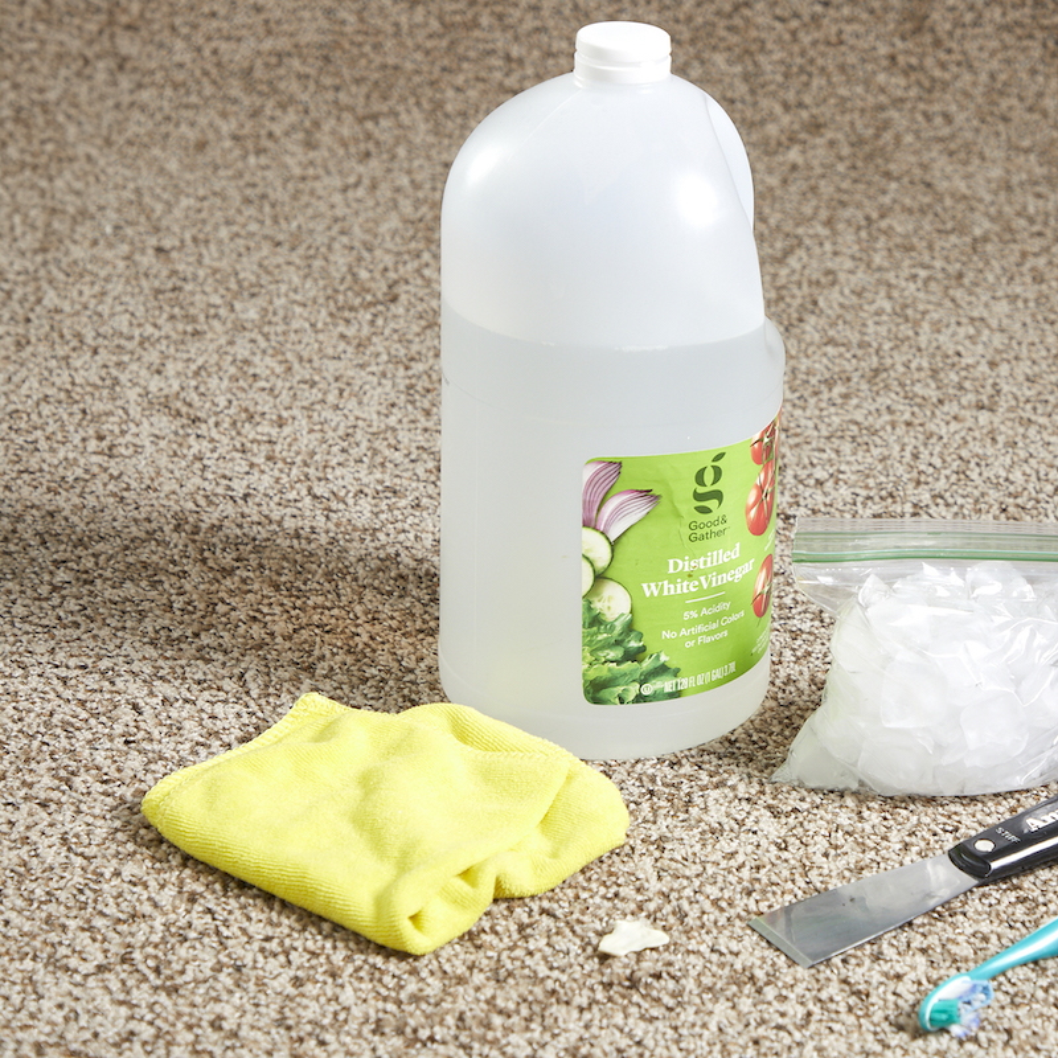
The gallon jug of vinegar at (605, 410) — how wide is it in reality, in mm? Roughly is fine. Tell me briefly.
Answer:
130 mm wide.
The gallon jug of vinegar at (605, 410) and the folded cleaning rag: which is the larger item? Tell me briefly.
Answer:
The gallon jug of vinegar.
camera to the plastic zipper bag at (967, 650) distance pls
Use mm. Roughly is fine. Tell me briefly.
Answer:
Around 1049 mm.
